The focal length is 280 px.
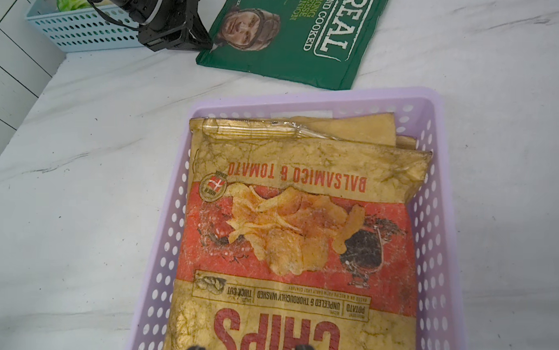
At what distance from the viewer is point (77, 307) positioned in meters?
0.322

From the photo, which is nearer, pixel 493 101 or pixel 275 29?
pixel 493 101

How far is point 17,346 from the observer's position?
30.9 cm

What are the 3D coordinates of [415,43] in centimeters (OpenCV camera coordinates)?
(18.5, -16.7, 42.5)

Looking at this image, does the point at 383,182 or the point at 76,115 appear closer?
the point at 383,182

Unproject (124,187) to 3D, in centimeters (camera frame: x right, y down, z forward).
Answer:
(-23.6, 1.8, 39.6)

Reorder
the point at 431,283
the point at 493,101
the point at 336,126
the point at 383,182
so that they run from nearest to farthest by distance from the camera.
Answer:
the point at 431,283, the point at 383,182, the point at 336,126, the point at 493,101

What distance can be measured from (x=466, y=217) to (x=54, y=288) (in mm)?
515

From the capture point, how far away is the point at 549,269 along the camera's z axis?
276mm

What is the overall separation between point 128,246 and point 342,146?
0.982 ft

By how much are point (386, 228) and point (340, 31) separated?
0.316 m

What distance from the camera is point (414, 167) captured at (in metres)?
0.264

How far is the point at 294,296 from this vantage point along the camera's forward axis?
9.36 inches

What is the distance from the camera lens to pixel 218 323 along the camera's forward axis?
0.227m

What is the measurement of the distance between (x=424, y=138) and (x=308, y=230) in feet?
0.473

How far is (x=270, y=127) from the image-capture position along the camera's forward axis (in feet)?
0.945

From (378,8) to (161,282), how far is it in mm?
471

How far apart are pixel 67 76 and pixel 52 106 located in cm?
7.4

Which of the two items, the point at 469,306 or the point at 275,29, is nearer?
the point at 469,306

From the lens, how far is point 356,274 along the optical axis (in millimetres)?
243

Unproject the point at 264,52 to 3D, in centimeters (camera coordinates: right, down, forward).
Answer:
(-2.8, -18.2, 46.4)

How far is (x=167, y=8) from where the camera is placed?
0.387 m

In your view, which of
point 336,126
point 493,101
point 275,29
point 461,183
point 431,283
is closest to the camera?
point 431,283
